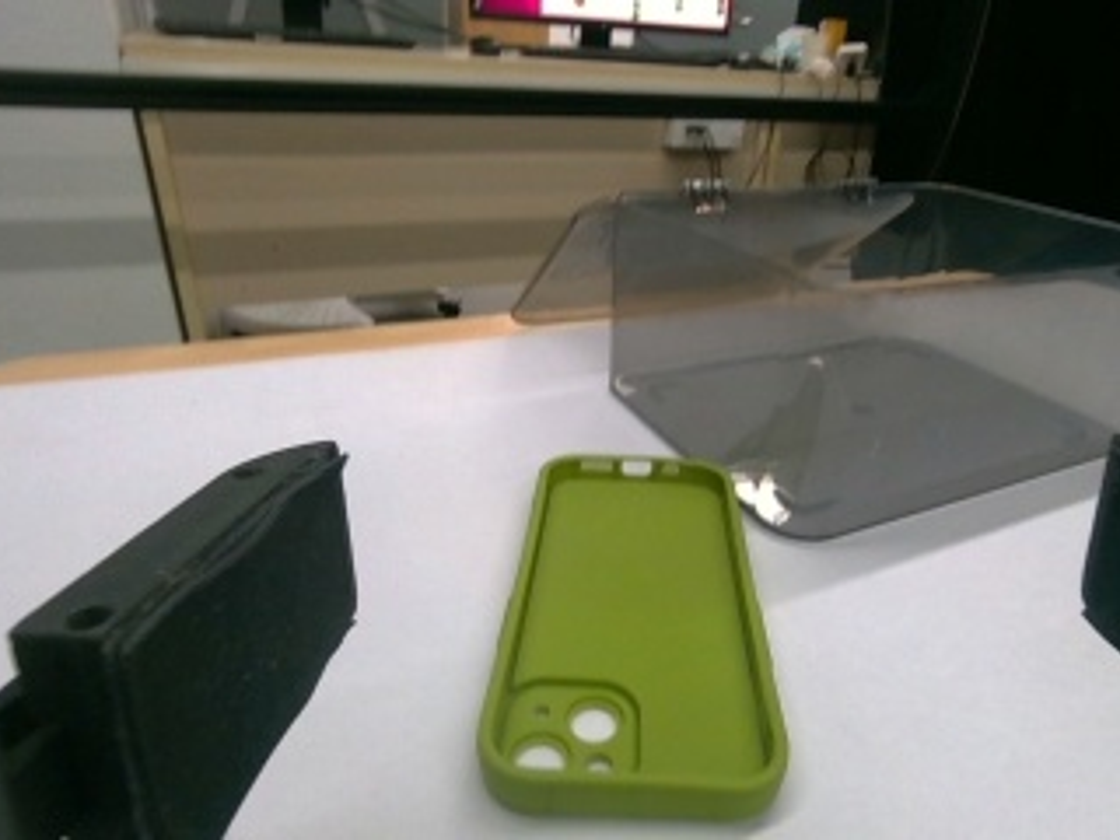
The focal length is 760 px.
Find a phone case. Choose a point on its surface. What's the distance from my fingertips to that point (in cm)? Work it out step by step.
Where the fingertips would meet: pixel (703, 470), depth ≈ 11.4 cm
Phone case: pixel (631, 642), depth ≈ 23.0 cm
Forward = object depth − fingertip depth = 23.0 − 11.4 = 11.6 cm
Right of the fingertips ≈ -1.2 cm
Down from the fingertips ≈ 6.0 cm
Total distance = √(forward² + right² + down²) = √(11.6² + (-1.2)² + 6.0²) = 13.1 cm
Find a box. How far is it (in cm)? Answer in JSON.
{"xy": [901, 351], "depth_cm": 26.0}
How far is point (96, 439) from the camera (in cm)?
32.0
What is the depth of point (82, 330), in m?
1.241
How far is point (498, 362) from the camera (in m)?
0.423
